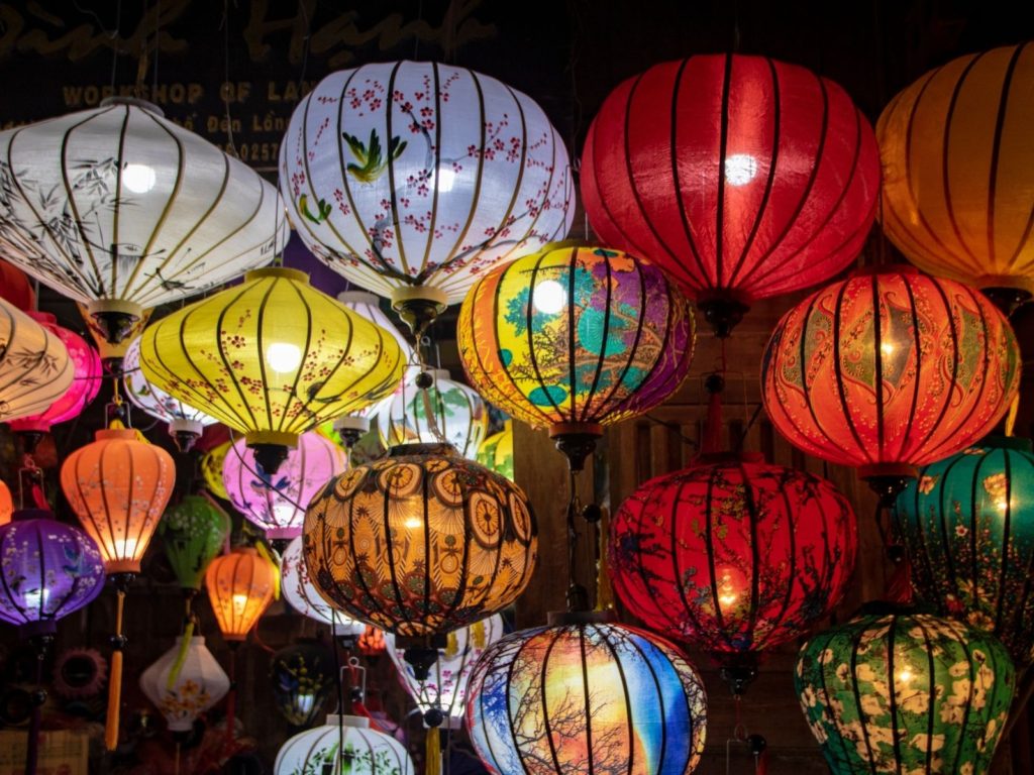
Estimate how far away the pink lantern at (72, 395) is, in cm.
375.2
